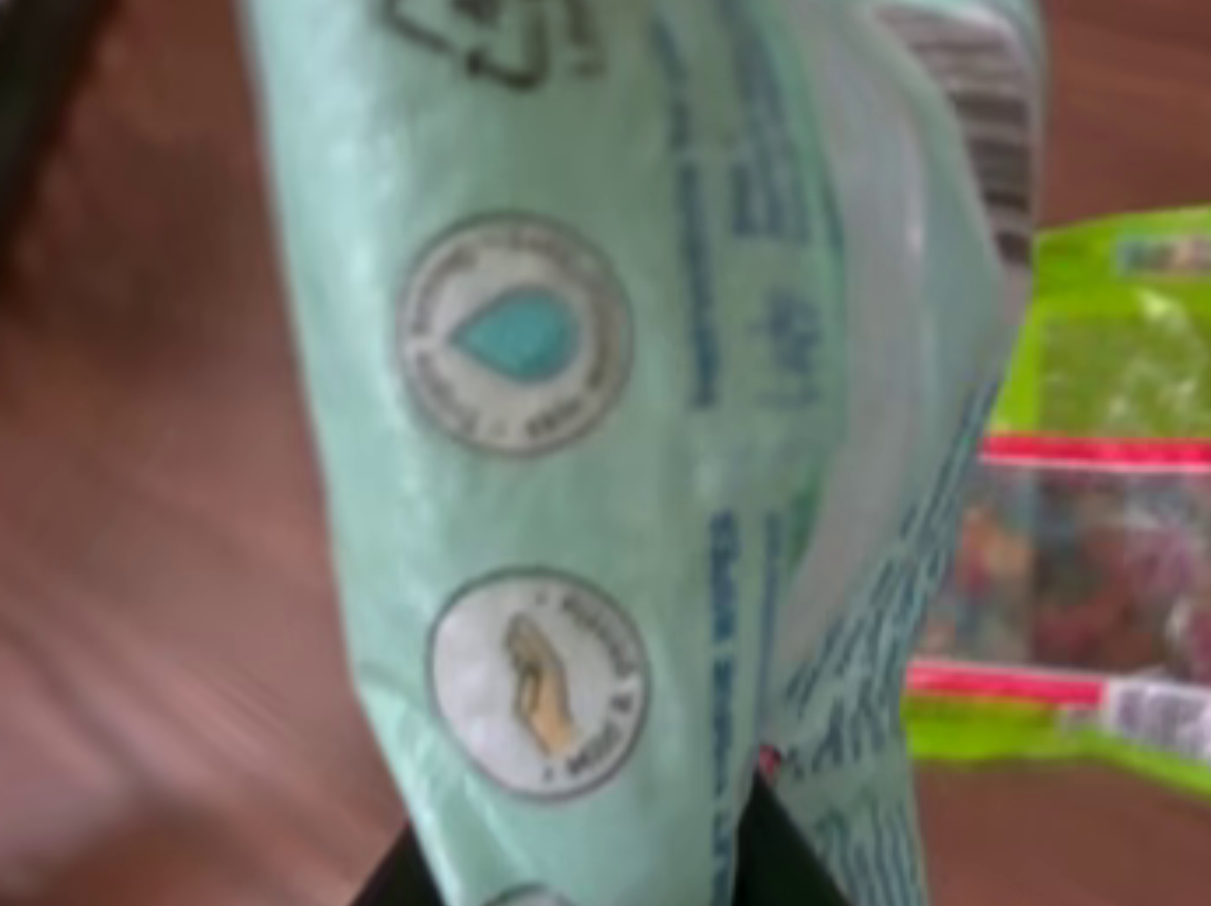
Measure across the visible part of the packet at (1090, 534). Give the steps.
Real span ≈ 16.8 cm
Edge pixels: (1088, 755), (1095, 223)
Span in pixels = √((1095 − 1088)² + (755 − 223)²) = 532 px
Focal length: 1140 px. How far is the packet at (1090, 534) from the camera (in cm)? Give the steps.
Distance from the camera = focal length × real span ÷ span in pixels = 1140 × 16.8 ÷ 532 = 36.0 cm
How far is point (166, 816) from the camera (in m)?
0.467
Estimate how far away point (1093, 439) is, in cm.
36.4
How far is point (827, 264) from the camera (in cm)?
8.1
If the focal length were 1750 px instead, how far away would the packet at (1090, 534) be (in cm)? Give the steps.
Distance from the camera = focal length × real span ÷ span in pixels = 1750 × 16.8 ÷ 532 = 55.3 cm
